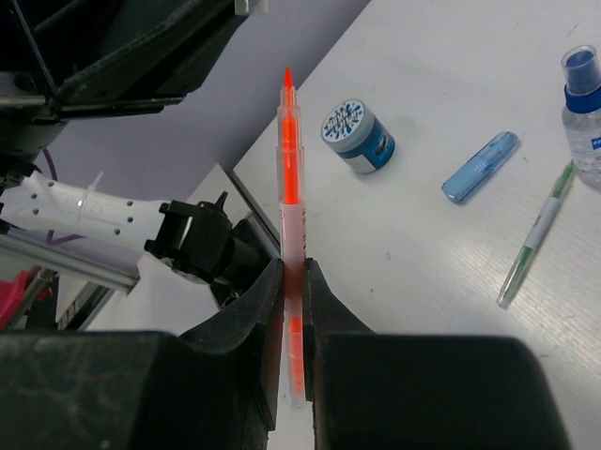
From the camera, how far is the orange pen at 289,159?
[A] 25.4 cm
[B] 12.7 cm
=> [B]
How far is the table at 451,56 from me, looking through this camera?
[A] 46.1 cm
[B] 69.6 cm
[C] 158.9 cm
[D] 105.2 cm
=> [A]
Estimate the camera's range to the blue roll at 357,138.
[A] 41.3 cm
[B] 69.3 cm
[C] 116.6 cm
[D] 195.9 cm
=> [A]
